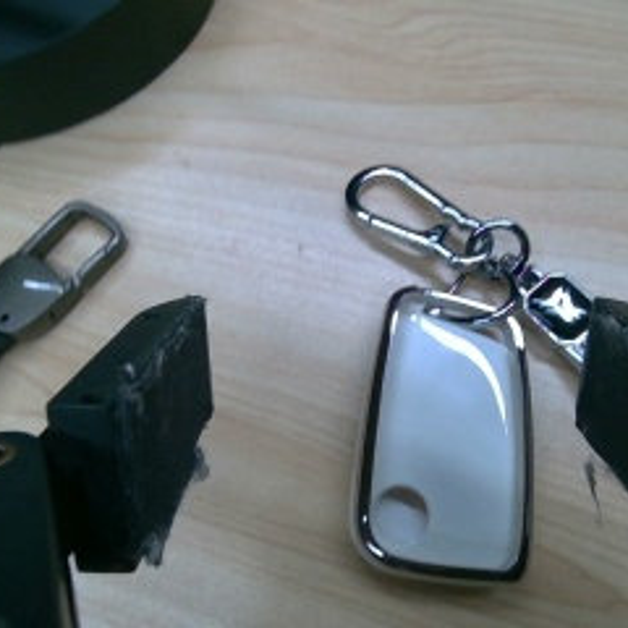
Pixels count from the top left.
1. If the metal clip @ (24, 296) were moved to the other side of the glossy silver key fob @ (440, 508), which way would it travel in the picture, left or right?
Options: left | right
right
2. If the metal clip and the glossy silver key fob swapped places, which way would the metal clip have to move across the image, right or left?
Options: right | left
right
3. If the robot collected items in top-down order as shown in the photo, which of the glossy silver key fob or the metal clip would be collected earlier?
Options: the glossy silver key fob | the metal clip
the metal clip
4. Sliding a ruler held flat across the picture from its top edge downward, which of the glossy silver key fob or the metal clip does the ruler reach first?
Options: the metal clip | the glossy silver key fob
the metal clip
